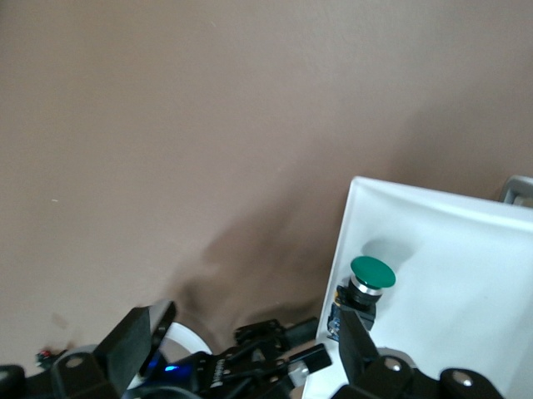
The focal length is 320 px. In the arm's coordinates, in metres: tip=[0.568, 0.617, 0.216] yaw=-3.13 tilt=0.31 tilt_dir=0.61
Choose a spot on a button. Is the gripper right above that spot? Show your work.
Button: pixel (366, 282)
Where the gripper would land: (306, 199)
Error right in the image ≈ 0.065 m
Error up in the image ≈ -0.036 m
Image right, in the arm's axes = (cos(yaw), sin(yaw)) = (cos(-3.13), sin(-3.13)) = (-1.000, -0.012)
Image up, in the arm's axes = (-sin(yaw), cos(yaw)) = (0.012, -1.000)
Move = error right · image right + error up · image up = 0.065 · (-1.000, -0.012) + (-0.036) · (0.012, -1.000) = (-0.065, 0.035) m
Target = tip + move = (0.568, 0.617) + (-0.065, 0.035) = (0.503, 0.652) m
Length of the move = √((-0.065)² + 0.035²) = 0.074 m
Lined up (within 0.02 m)? 0.074 ≥ 0.02, so no
